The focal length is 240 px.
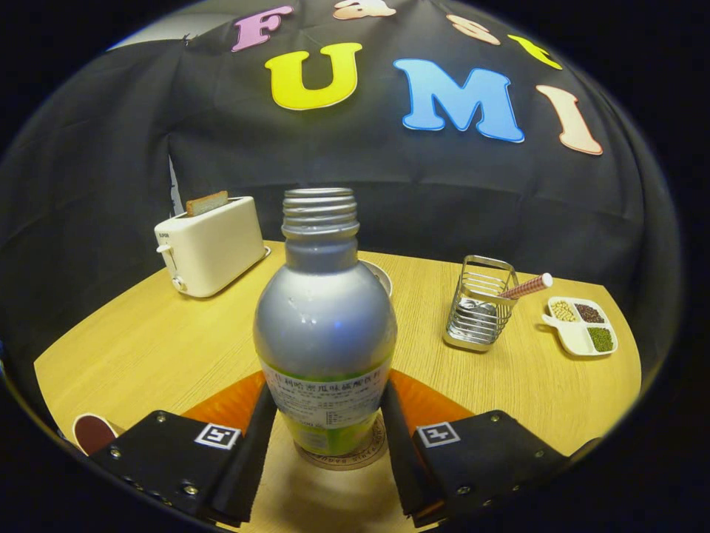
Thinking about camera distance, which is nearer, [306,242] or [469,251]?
[306,242]

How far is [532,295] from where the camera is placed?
357 millimetres

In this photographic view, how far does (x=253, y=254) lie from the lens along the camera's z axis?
0.505 metres

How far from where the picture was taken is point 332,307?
0.081 metres

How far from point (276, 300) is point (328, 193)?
0.157ft

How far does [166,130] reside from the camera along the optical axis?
2.088ft

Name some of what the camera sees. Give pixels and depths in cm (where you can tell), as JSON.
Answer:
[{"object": "uncapped bottle", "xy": [326, 326], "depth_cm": 7.8}, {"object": "coaster", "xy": [362, 458]}]

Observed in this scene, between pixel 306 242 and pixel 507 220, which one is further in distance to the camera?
pixel 507 220

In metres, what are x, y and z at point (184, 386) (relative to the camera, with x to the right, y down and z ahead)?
(-0.209, 0.172, 0.210)

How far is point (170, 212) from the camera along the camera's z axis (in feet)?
2.677

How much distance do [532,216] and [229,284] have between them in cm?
73.6

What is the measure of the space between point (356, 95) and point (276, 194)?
416mm

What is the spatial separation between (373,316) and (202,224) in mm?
390

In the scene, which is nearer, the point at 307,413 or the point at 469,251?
the point at 307,413

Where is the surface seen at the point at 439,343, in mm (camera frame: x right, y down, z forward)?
(112, 112, 287)

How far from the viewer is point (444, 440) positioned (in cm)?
6.1

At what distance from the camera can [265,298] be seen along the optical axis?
8.9cm

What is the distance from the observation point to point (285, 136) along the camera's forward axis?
58.5 cm
